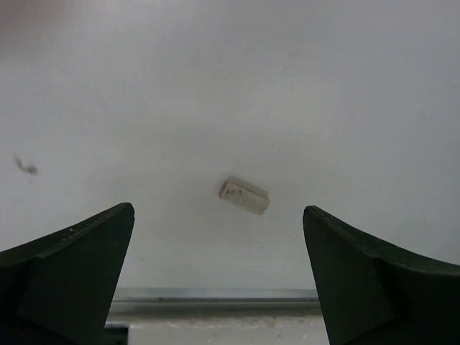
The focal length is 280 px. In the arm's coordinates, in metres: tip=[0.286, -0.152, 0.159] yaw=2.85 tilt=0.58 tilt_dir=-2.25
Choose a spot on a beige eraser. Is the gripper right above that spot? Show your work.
Beige eraser: at (244, 195)
Where the gripper would land: (188, 146)
Offset right in the image ≈ 0.058 m
Offset up in the image ≈ -0.058 m
Image right, in the arm's axes = (cos(yaw), sin(yaw)) = (cos(2.85), sin(2.85)) = (-0.958, 0.287)
Image up, in the arm's axes = (-sin(yaw), cos(yaw)) = (-0.287, -0.958)
Move = offset right × image right + offset up × image up = 0.058 × (-0.958, 0.287) + (-0.058) × (-0.287, -0.958) = (-0.039, 0.072) m
Target = tip + move = (0.286, -0.152) + (-0.039, 0.072) = (0.247, -0.080) m
Length of the move = √((-0.039)² + 0.072²) = 0.082 m
Lined up (within 0.02 m)? 0.082 ≥ 0.02, so no
